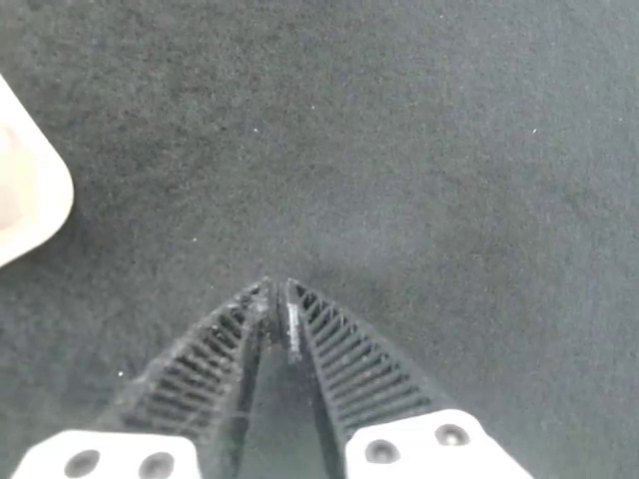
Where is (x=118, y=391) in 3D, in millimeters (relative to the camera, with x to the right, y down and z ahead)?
(-58, 47, 135)

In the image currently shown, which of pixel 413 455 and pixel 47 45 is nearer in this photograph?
pixel 413 455

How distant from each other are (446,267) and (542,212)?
4.9 cm

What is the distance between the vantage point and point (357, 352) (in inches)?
3.96

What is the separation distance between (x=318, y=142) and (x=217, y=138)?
0.036 meters

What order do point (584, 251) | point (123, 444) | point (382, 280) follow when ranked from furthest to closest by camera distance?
point (584, 251)
point (382, 280)
point (123, 444)

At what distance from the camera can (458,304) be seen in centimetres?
16.6

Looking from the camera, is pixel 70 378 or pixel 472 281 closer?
pixel 70 378

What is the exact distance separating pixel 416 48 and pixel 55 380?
170 mm

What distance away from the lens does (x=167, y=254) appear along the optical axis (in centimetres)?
14.4

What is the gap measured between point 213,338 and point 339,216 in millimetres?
72

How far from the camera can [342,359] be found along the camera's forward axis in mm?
99

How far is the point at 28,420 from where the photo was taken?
0.128m

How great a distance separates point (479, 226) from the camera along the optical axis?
6.83 inches

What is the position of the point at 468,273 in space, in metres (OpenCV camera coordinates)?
(0.058, 0.015, 0.169)

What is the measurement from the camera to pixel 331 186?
0.530ft

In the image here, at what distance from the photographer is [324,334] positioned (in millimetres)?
107

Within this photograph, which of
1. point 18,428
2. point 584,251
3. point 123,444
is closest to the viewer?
point 123,444

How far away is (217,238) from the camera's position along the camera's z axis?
0.149 metres

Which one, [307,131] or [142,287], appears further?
[307,131]

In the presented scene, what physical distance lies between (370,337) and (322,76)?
104 millimetres

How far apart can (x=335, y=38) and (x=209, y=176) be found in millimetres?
73

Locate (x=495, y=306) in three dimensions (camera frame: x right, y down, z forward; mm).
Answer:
(68, 28, 169)
